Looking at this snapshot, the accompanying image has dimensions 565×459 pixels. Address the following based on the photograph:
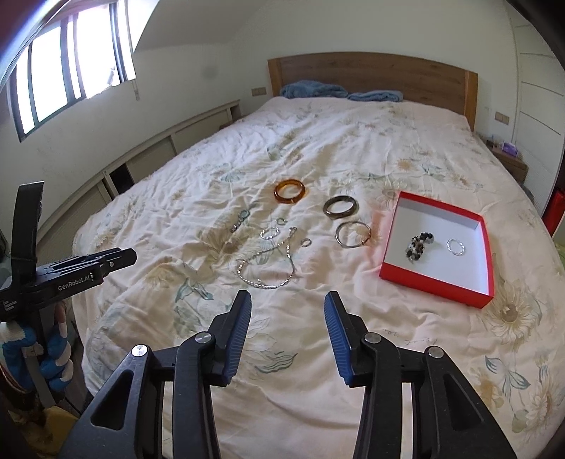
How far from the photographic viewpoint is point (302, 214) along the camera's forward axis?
46.1 centimetres

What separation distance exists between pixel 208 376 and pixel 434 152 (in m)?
0.928

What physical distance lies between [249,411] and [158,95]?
1858mm

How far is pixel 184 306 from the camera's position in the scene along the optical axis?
0.314m

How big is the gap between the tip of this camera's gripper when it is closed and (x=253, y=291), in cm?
22.0

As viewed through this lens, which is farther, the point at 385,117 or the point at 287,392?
the point at 385,117

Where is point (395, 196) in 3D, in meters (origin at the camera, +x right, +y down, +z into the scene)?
(0.252, -0.105, 0.460)

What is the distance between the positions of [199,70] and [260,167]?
5.391 ft

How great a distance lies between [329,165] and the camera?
61.5cm

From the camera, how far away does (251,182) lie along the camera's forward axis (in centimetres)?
57.6

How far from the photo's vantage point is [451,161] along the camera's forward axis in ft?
1.935

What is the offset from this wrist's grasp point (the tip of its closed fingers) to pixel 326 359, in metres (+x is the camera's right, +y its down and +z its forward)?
(0.048, 0.112, 0.111)

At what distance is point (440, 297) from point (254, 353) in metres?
0.284

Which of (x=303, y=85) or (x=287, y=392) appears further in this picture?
(x=303, y=85)

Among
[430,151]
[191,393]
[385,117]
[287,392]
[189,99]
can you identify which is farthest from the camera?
[189,99]

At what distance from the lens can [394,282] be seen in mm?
307

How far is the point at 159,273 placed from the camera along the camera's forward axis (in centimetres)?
33.8

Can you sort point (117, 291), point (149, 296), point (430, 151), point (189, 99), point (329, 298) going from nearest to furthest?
point (329, 298)
point (149, 296)
point (117, 291)
point (430, 151)
point (189, 99)

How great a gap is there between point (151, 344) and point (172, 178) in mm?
686

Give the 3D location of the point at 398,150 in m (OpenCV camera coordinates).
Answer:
(0.396, -0.320, 0.657)

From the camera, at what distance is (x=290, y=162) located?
2.158 ft

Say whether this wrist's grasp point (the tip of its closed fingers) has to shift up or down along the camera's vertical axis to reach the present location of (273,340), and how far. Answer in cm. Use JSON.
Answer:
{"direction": "down", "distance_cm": 8.9}

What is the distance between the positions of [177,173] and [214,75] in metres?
1.548

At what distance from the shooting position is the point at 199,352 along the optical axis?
66 millimetres

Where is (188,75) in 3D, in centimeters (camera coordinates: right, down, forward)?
(-84.1, -140.2, 130.5)

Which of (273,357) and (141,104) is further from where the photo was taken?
(141,104)

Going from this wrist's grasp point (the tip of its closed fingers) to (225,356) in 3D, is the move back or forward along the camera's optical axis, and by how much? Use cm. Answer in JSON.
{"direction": "back", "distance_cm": 6.0}
